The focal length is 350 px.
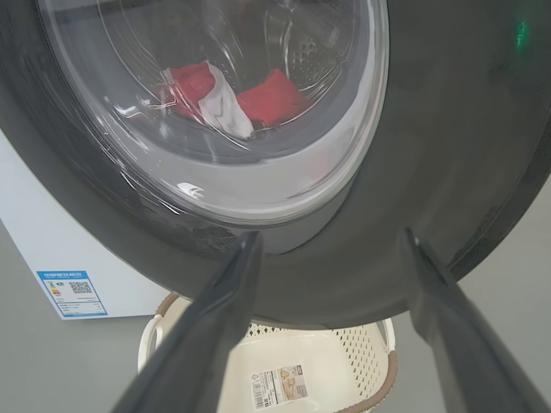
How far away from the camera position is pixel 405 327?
0.58 m

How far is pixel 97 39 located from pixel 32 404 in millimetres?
493

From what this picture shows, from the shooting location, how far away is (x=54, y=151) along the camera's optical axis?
36.0 cm

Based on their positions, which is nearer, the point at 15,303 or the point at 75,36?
the point at 75,36

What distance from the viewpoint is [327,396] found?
1.660ft

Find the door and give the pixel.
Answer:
(478, 114)

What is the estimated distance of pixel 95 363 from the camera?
57.2 centimetres

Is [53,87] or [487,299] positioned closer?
[53,87]

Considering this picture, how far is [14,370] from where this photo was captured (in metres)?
0.57

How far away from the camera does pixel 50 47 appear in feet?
1.10

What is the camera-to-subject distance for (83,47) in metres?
0.36

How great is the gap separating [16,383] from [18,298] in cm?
16.3

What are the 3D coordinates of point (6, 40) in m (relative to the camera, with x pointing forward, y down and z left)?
(0.306, -0.139, 0.224)

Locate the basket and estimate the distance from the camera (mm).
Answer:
[301, 375], 531 mm

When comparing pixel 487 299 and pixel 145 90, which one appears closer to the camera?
pixel 145 90

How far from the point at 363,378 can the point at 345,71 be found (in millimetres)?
410

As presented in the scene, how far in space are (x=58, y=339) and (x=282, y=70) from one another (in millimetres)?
541

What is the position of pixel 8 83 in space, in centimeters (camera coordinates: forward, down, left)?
(32.4, -10.8, 23.2)

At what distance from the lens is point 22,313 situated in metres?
0.64
